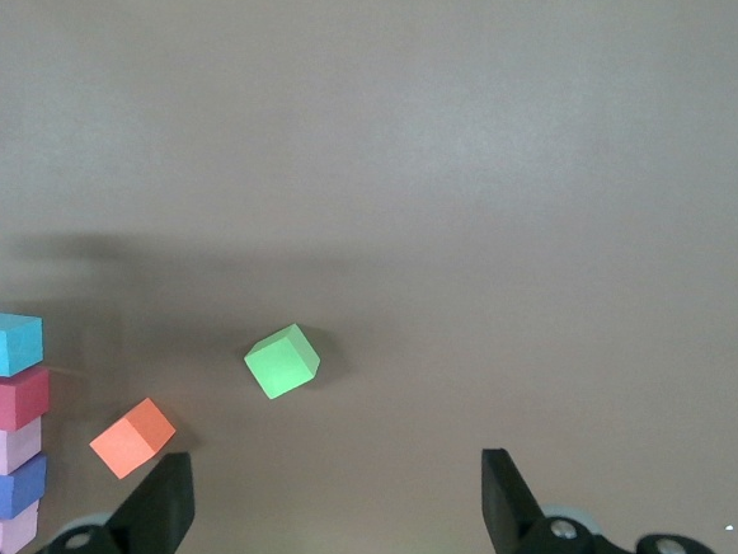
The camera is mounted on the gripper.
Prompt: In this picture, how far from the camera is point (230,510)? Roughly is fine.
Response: It's about 68 cm away.

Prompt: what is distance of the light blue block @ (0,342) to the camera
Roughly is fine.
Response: That's 59 cm.

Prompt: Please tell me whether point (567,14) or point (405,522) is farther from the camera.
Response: It's point (405,522).

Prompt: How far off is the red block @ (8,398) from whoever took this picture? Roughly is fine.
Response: The red block @ (8,398) sits about 60 cm away.

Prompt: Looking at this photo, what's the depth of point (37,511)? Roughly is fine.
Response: I'd estimate 69 cm.

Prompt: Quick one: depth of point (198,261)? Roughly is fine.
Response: Roughly 61 cm from the viewpoint.

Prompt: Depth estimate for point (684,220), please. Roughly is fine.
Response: Its depth is about 58 cm.

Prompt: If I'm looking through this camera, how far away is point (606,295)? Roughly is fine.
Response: Depth: 60 cm.

